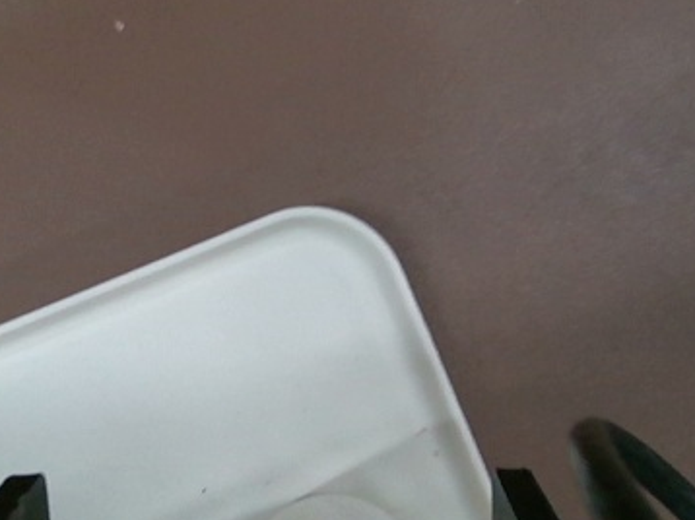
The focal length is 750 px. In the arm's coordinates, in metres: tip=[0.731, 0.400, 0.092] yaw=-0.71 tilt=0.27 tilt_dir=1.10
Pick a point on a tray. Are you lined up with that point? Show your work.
Tray: pixel (257, 371)
Going straight down, the gripper lands at: (302, 426)
Offset right in the picture ≈ -0.016 m
Offset up in the picture ≈ 0.018 m
Picture right, in the arm's axes = (cos(yaw), sin(yaw)) = (cos(-0.71), sin(-0.71)) = (0.758, -0.652)
Picture up, in the arm's axes = (-sin(yaw), cos(yaw)) = (0.652, 0.758)
Move = offset right × picture right + offset up × picture up = -0.016 × (0.758, -0.652) + 0.018 × (0.652, 0.758) = (0.000, 0.024) m
Target = tip + move = (0.731, 0.400) + (0.000, 0.024) = (0.731, 0.424) m
Distance to move = √(0.000² + 0.024²) = 0.024 m
Lined up (within 0.02 m)? 0.024 ≥ 0.02, so no
